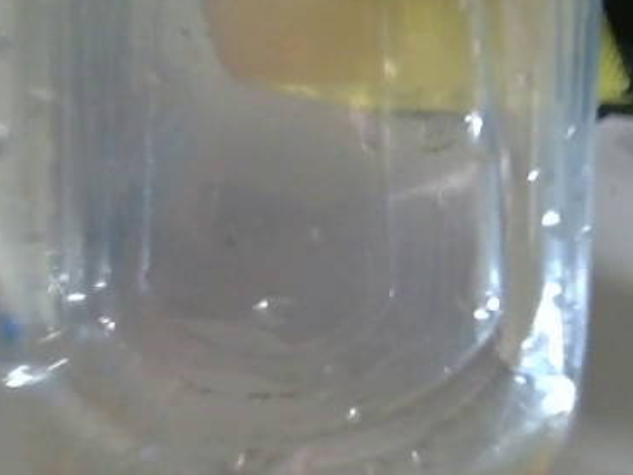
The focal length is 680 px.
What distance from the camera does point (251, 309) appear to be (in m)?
0.26

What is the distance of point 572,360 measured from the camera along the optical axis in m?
0.28

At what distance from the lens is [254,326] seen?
0.845 feet

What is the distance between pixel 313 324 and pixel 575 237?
0.458ft

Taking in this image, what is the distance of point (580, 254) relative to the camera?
12.56 inches

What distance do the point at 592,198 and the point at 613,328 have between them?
3.19 inches

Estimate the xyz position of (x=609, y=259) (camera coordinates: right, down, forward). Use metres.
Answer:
(0.134, 0.011, 0.323)

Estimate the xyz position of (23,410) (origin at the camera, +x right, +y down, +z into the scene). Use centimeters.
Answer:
(-11.0, 6.5, 23.9)

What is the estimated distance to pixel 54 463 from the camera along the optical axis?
8.92 inches

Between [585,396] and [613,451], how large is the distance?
2.3 centimetres

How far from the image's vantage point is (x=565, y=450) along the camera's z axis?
252 mm

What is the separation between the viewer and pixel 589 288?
308 mm

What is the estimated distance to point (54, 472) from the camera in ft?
0.74

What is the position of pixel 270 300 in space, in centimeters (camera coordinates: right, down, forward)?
(-1.8, 2.5, 26.0)

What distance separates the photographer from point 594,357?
0.28 metres
